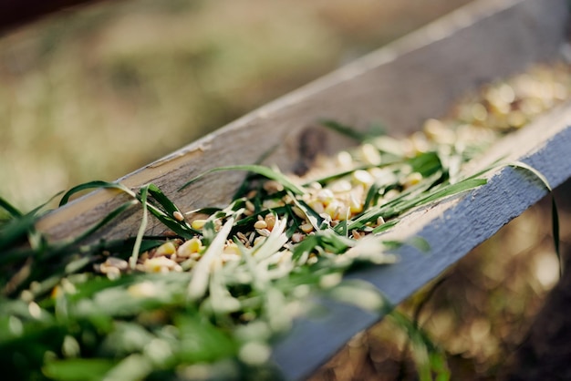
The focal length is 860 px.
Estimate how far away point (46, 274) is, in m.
0.259
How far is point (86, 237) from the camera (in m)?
0.273
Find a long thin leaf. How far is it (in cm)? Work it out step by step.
Location: (254, 169)
Edges: (182, 185), (303, 189)
Apparent size = sqrt((303 - 182)**2 + (189 - 185)**2) = 121 px
True size ~ 4.3 cm
Distance from the camera = focal length * true size / apparent size = 860 * 4.3 / 121 = 30.6 cm
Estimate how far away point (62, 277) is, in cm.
26.1
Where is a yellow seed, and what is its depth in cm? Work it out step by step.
Location: (160, 265)
Edges: (143, 264), (181, 268)
Apparent size = sqrt((181 - 143)**2 + (268 - 264)**2) = 38 px
True size ~ 1.2 cm
Distance from the camera = focal length * true size / apparent size = 860 * 1.2 / 38 = 27.2 cm
